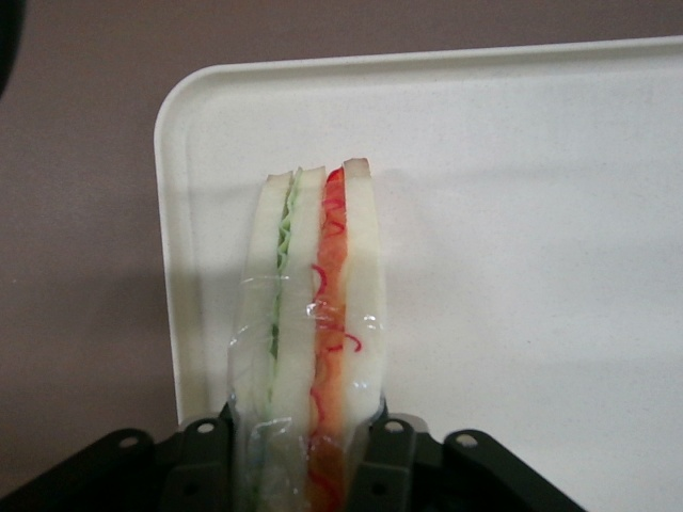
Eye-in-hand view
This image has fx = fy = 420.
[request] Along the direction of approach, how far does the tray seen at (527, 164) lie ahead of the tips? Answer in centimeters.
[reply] 5.0
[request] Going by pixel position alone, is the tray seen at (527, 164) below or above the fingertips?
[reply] above
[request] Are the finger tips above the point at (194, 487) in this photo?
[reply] yes
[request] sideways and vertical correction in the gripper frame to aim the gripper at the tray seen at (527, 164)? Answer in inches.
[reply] right 4.0, up 3.6
